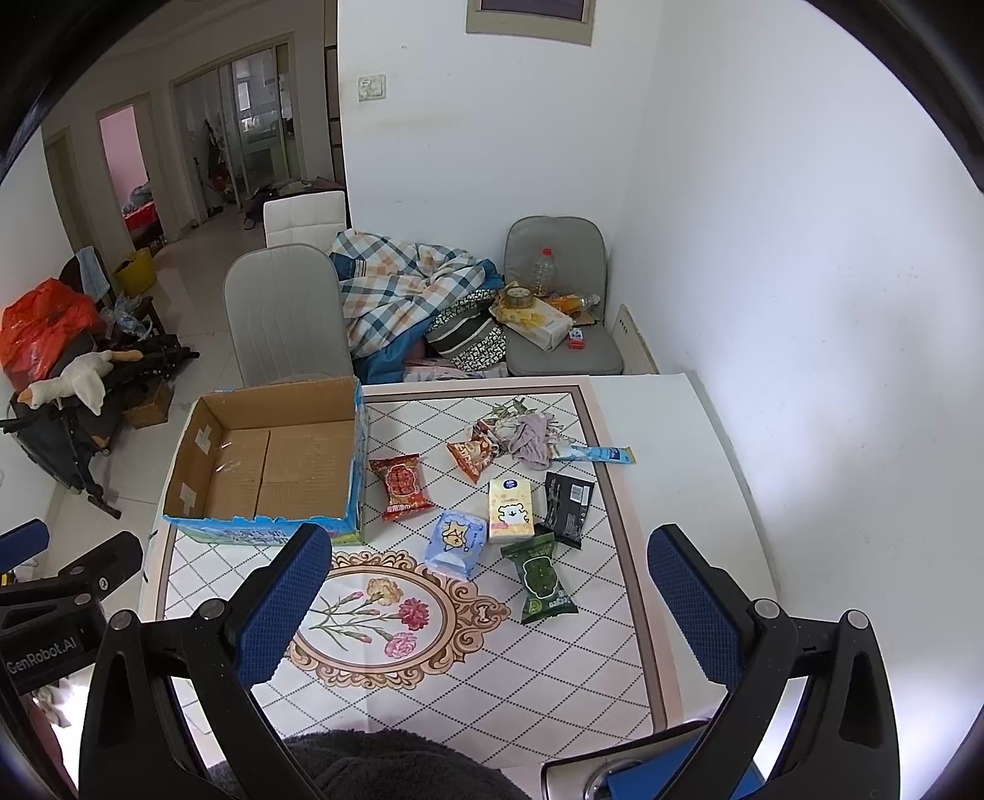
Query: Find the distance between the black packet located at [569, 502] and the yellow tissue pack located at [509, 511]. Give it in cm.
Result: Somewhere around 10.5 cm.
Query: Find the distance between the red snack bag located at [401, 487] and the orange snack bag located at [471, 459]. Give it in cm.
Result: Somewhere around 11.5 cm.
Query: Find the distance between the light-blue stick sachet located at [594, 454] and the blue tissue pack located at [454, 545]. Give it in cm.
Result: Somewhere around 28.0 cm.
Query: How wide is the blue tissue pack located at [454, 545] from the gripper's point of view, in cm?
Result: Probably around 7.8 cm.
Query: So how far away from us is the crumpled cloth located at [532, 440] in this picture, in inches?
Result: Maybe 24.5 in.
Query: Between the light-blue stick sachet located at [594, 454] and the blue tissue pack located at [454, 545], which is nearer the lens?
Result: The blue tissue pack is in front.
